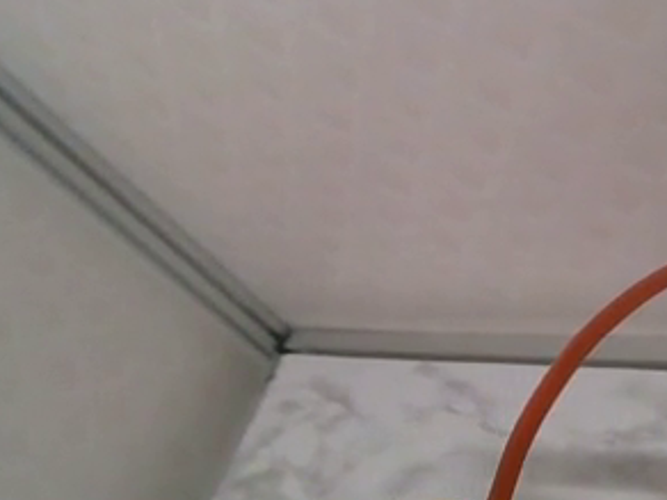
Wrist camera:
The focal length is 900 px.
Query: What is the Euclidean distance between the spot at pixel [592, 190] and the spot at pixel [58, 480]?
A) 74.0 centimeters
B) 26.3 centimeters
C) 37.1 centimeters
D) 52.4 centimeters
Result: D
Query: What is the direct line distance between the spot at pixel [400, 39] and the spot at pixel [250, 457]?
A) 105.3 centimeters
B) 47.6 centimeters
C) 32.0 centimeters
D) 70.8 centimeters
Result: B
Query: I need the actual distance from the spot at pixel [400, 87] to the spot at pixel [558, 156], not the on-screen one.
A) 10.2 centimeters
B) 3.2 centimeters
C) 5.7 centimeters
D) 18.4 centimeters
Result: A
Query: Depth of the spot at pixel [309, 7] from the viewer?
A) 74.0 centimeters
B) 34.6 centimeters
C) 23.7 centimeters
D) 50.6 centimeters
Result: D
